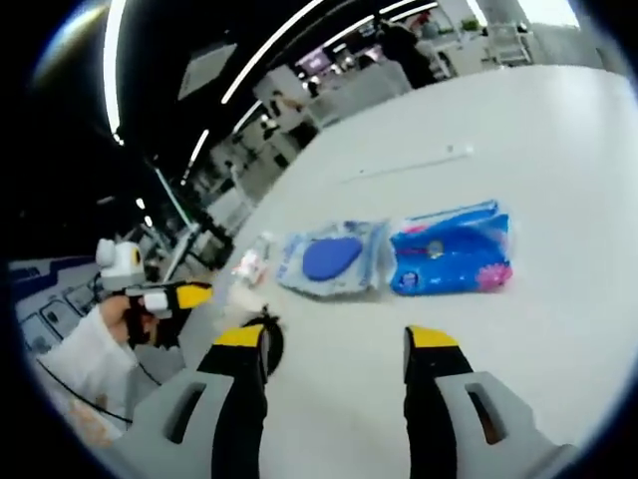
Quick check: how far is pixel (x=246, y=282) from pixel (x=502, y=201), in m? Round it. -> Approx. 0.45 metres
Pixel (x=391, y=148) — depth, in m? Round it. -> Approx. 0.45 metres
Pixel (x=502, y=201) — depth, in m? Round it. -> Approx. 0.19 metres
